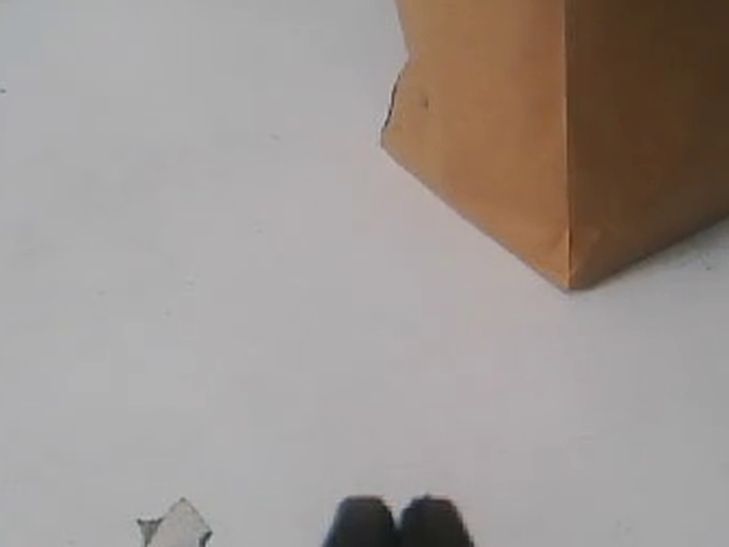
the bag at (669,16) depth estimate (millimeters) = 351
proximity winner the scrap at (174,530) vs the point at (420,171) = scrap at (174,530)
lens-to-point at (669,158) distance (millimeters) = 385
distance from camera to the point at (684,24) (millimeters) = 356
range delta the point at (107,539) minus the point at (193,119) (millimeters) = -219
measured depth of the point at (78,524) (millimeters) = 327
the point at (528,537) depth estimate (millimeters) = 307
